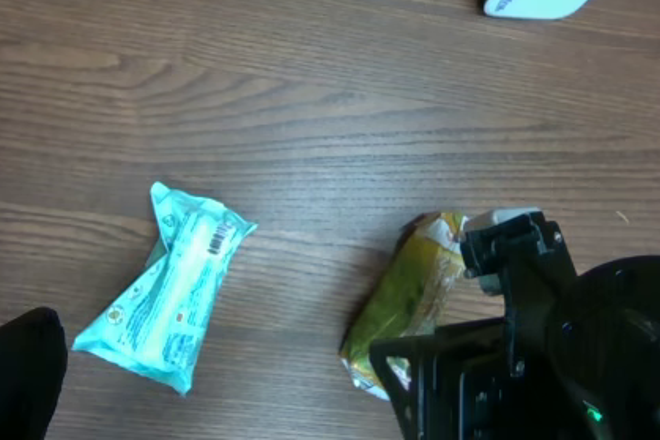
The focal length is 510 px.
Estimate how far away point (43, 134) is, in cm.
37.8
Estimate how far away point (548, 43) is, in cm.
46.6
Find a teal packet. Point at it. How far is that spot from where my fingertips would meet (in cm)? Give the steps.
Where the fingertips would meet: pixel (320, 339), depth ≈ 9.5 cm
Teal packet: pixel (145, 335), depth ≈ 33.4 cm
Forward = object depth - fingertip depth = 33.4 - 9.5 = 23.9 cm
Right of the fingertips ≈ -11.7 cm
Down from the fingertips ≈ 8.2 cm
Straight-line distance = sqrt(forward^2 + right^2 + down^2) = sqrt(23.9^2 + (-11.7)^2 + 8.2^2) = 27.8 cm
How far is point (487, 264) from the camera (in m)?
0.25
